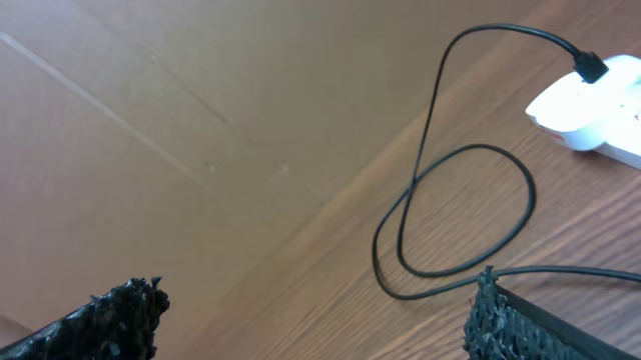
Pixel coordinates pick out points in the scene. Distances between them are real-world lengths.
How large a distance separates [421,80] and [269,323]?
486mm

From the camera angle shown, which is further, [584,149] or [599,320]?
[584,149]

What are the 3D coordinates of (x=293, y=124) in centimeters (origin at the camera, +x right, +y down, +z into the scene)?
(-4.4, -10.1, 60.9)

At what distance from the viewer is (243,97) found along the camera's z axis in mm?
591

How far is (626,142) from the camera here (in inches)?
9.01

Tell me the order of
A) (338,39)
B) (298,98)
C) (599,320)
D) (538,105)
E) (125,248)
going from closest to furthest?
(599,320), (538,105), (338,39), (298,98), (125,248)

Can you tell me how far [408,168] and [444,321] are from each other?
0.859 feet

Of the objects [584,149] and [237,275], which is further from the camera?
[237,275]

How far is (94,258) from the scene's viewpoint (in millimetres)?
746

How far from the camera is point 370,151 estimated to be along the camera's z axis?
0.63 meters

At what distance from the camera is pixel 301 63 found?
1.853 feet

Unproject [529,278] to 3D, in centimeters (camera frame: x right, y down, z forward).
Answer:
(16.1, 7.6, 24.5)

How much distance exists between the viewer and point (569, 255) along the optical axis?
233 mm

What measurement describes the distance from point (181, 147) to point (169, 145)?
23 mm

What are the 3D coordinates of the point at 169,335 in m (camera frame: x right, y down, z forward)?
(-0.386, 0.410, 0.841)

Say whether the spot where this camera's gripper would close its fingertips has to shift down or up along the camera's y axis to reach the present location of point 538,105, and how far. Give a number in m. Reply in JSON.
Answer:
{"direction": "up", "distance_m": 0.106}

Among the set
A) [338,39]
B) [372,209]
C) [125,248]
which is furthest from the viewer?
[125,248]

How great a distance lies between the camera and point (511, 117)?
1.260 ft

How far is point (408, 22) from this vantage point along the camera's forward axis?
1.755ft

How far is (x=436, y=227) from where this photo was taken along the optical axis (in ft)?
1.19

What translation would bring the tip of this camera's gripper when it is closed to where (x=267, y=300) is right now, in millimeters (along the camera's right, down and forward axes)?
(-89, 184, 487)

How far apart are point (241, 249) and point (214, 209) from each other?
0.11 m

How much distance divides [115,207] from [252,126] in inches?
14.06

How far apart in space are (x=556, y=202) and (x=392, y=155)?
0.32 metres

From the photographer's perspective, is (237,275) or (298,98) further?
(237,275)

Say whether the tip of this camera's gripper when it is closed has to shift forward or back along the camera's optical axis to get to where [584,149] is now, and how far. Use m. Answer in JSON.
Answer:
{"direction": "forward", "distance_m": 0.151}

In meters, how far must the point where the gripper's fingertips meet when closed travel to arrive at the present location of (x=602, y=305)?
0.21
